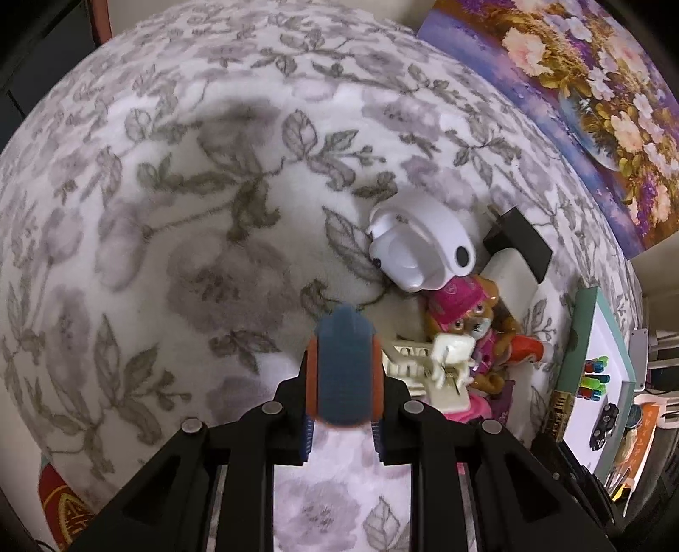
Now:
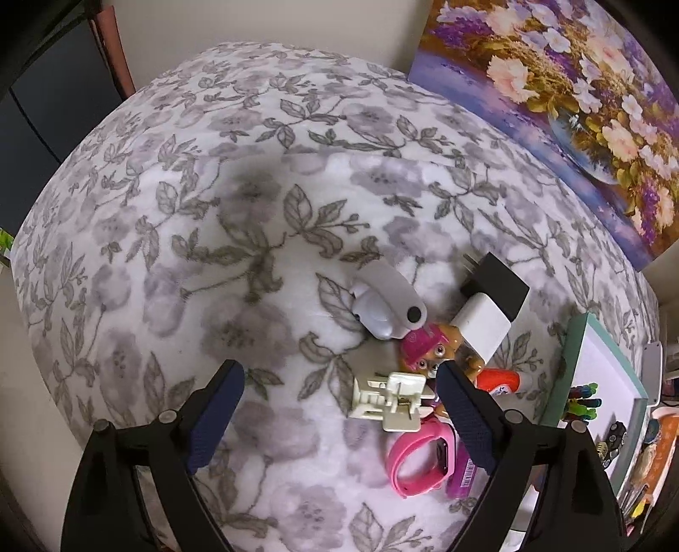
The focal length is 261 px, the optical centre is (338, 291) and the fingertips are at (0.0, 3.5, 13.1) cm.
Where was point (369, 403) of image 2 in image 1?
[409, 376]
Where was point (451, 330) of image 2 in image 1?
[488, 285]
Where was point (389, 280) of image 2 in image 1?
[432, 210]
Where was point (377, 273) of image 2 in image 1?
[414, 201]
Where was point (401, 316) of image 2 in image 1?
[448, 257]
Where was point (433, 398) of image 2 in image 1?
[473, 367]
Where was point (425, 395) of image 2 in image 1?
[470, 363]
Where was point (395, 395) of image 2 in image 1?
[440, 364]
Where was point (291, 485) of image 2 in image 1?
[293, 483]
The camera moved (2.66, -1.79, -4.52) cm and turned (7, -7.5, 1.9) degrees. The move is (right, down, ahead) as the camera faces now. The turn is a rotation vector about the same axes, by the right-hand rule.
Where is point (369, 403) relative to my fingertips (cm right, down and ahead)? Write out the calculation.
Match in image 1: (409, 376)
Lens distortion: small
Corrected for the turn = (409, 376) rotated by (-7, 7.5, -1.9) degrees = (456, 415)
Shift in x = 456 - 369 = 87 px
Pixels from centre = 456 - 338 = 118 px
Depth = (focal length * move right - pixels from centre * move ahead) / shift = (261 * 2.66 - 118 * (-4.52)) / 87 = (694.26 - (-533.36)) / 87 = 1227.62 / 87 = 14.1 cm
Right of the camera ~ 1.8 cm
Down from the camera ~ 6.5 cm
Offset = (right, down, depth) - fingertips = (1.8, 6.5, 14.1) - (0.0, 3.5, 13.1) = (1.8, 3.0, 1.0) cm
Between the fingers? no
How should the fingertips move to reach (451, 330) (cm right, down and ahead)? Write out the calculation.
Match in image 1: (488, 285)
Lens distortion: too large to triangulate
Estimated depth ~ 16.5 cm
Right of the camera ~ 7.7 cm
Down from the camera ~ 2.6 cm
Offset = (right, down, depth) - fingertips = (7.7, 2.6, 16.5) - (0.0, 3.5, 13.1) = (7.7, -0.9, 3.4) cm
Between the fingers? no
